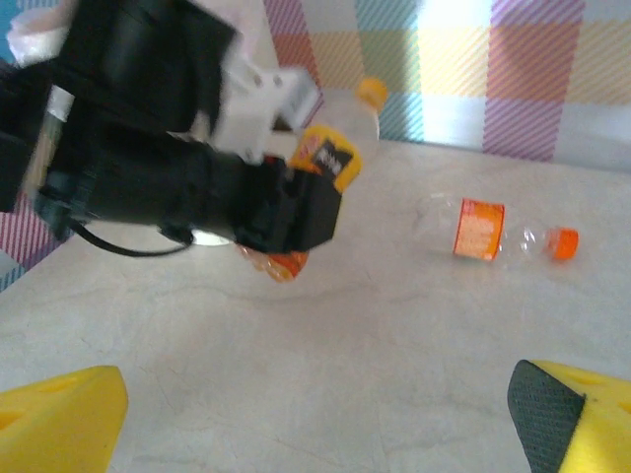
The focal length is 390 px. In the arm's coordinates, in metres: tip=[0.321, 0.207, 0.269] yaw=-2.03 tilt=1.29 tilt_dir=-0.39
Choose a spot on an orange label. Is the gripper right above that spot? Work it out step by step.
Orange label: at (480, 226)
Spot straight below the gripper: below the image
Error right in the image ≈ 0.124 m
Error up in the image ≈ 0.245 m
Image right, in the arm's axes = (cos(yaw), sin(yaw)) = (cos(-2.03), sin(-2.03)) = (-0.443, -0.896)
Image up, in the arm's axes = (-sin(yaw), cos(yaw)) = (0.896, -0.443)
Move = error right × image right + error up × image up = 0.124 × (-0.443, -0.896) + 0.245 × (0.896, -0.443) = (0.165, -0.220) m
New position = tip + move = (0.321, 0.207) + (0.165, -0.220) = (0.486, -0.013) m
Distance to move = √(0.165² + (-0.220)²) = 0.275 m
Lined up (within 0.02 m)? 0.275 ≥ 0.02, so no
